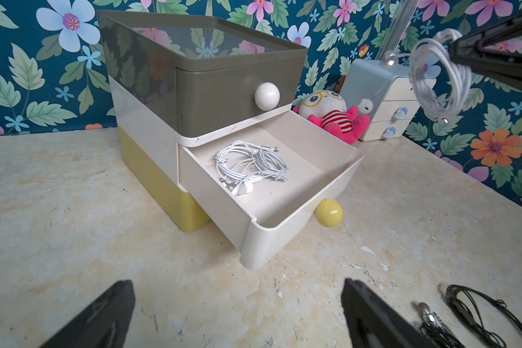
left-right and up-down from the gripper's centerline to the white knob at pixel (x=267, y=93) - 2.7cm to the right, then 4.3cm up
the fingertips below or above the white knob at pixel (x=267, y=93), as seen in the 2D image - below
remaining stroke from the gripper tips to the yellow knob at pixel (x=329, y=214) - 11.8cm
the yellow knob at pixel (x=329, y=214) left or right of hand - right
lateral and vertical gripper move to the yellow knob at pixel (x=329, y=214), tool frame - 8.8cm to the right, then 5.6cm down
